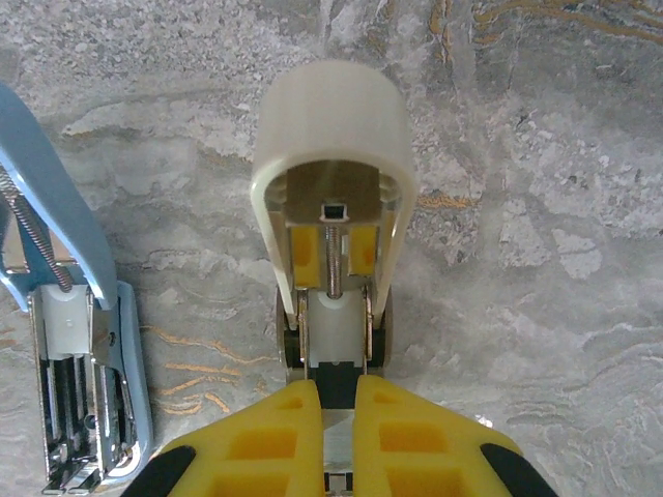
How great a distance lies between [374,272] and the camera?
83mm

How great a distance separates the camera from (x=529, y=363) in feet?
0.39

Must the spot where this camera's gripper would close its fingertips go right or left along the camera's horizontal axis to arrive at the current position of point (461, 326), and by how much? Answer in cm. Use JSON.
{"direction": "right", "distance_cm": 3.7}

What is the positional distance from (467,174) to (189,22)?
89 mm

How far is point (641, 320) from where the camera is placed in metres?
0.12

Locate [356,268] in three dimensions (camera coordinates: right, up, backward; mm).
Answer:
(5, -4, -85)

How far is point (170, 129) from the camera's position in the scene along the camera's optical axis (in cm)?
11.5

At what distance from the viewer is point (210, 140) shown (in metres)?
0.12

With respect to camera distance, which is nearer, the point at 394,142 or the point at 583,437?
the point at 394,142

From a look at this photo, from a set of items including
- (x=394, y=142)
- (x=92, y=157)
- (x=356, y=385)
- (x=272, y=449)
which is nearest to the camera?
(x=394, y=142)

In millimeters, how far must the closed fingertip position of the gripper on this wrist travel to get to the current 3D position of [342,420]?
5

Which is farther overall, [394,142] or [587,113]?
[587,113]

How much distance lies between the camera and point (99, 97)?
114 millimetres

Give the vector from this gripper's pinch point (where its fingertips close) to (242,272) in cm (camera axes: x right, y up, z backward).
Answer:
(-2.7, 2.8, -2.4)

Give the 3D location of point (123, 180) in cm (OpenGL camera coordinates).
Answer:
(-6.0, 2.0, -11.6)

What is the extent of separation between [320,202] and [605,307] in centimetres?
10.3

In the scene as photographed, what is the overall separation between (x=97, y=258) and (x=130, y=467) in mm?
64

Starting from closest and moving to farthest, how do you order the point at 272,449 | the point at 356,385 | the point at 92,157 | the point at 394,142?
the point at 394,142 → the point at 272,449 → the point at 356,385 → the point at 92,157

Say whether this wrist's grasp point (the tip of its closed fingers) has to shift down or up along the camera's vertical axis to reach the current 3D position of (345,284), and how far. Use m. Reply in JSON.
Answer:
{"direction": "up", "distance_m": 0.028}

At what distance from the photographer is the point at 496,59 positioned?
113 millimetres

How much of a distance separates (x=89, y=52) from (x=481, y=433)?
0.14 meters

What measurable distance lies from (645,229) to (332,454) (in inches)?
4.24

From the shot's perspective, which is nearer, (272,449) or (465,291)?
(272,449)

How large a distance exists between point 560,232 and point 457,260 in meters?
0.03

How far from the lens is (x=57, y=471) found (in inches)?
4.13

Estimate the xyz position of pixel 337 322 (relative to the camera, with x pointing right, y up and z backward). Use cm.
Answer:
(0.1, -1.7, -9.3)

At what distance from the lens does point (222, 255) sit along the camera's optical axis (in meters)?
0.12
